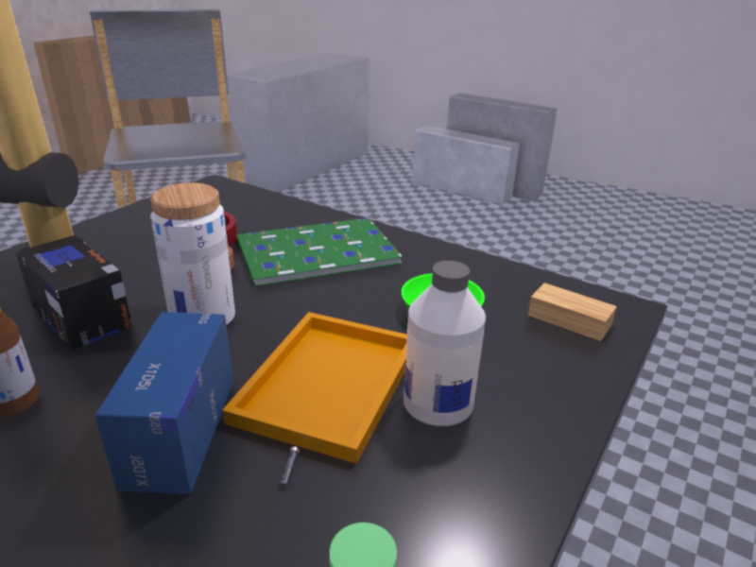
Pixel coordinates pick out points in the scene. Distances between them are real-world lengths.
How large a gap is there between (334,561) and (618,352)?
456 mm

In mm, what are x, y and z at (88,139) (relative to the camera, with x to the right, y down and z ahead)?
(-1477, -735, 3017)

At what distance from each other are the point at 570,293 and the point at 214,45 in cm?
185.0

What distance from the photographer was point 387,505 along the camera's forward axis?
1.462 ft

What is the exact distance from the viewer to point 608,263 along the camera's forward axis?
2.315m

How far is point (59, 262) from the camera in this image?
617 millimetres

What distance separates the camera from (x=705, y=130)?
277.9cm

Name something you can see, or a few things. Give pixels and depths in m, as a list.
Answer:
- book [315, 250]: 0.787 m

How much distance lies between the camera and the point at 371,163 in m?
3.300

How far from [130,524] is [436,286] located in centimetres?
28.7

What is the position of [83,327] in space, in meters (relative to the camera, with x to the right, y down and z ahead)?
(-0.299, 0.045, 0.601)

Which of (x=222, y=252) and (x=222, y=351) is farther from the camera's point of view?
(x=222, y=252)

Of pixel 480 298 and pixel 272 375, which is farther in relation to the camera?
pixel 480 298

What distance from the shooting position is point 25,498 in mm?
443

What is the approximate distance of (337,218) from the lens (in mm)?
905

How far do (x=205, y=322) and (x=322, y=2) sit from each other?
327.7cm

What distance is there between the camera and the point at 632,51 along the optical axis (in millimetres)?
2771

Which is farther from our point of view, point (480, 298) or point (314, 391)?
point (480, 298)
